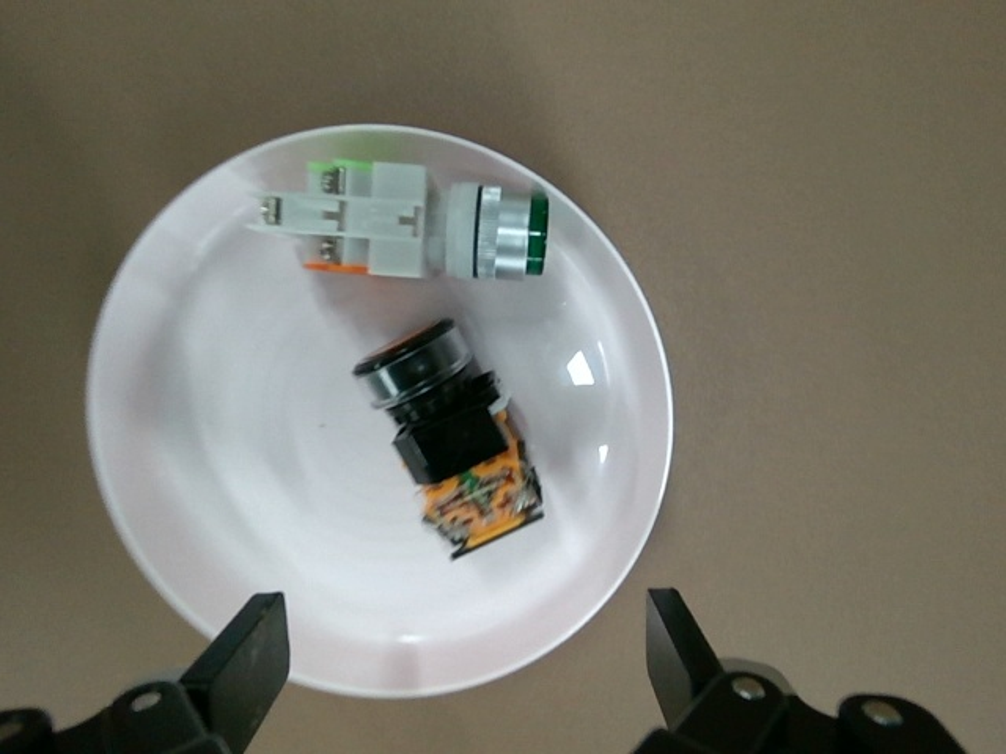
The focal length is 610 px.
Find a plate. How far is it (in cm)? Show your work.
Position in the image: (249, 470)
Endpoints: (118, 273), (644, 545)
Size in pixels = √((644 − 118)² + (545 − 273)²) = 592 px
Actual size ≈ 18.5 cm
Depth = focal length × actual size ÷ size in pixels = 610 × 18.5 ÷ 592 = 19.1 cm
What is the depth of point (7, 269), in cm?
20.3
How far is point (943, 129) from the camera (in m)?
0.190
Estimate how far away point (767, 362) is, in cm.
20.3
